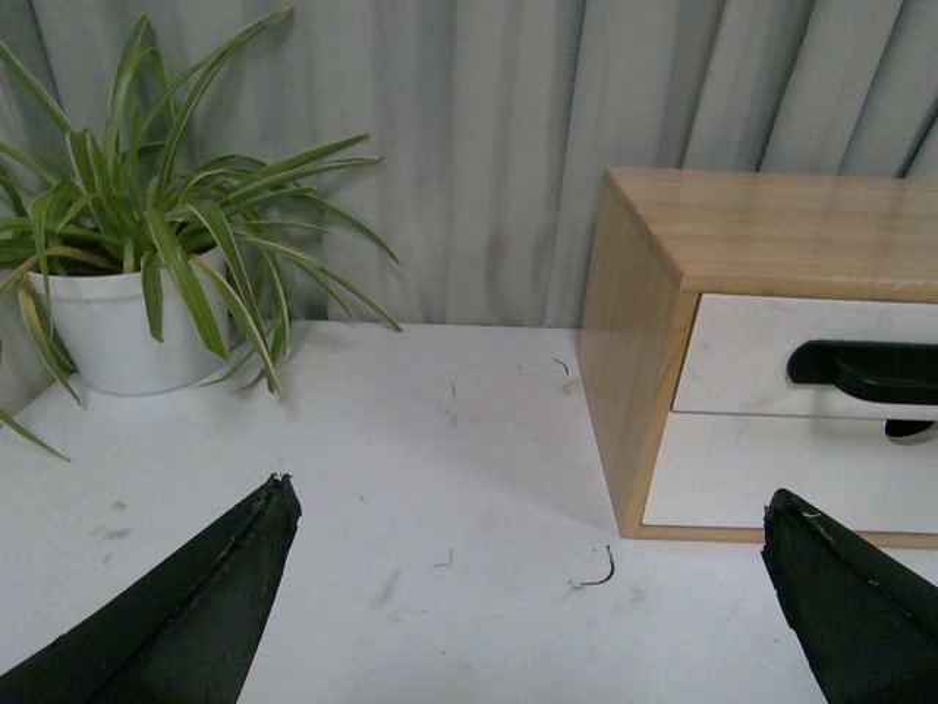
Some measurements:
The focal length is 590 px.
fingertips to the handle at <884, 373> along approach axis - 19.9 centimeters.
L/R offset to the handle at <884, 373> - Right by 22.3 centimeters.
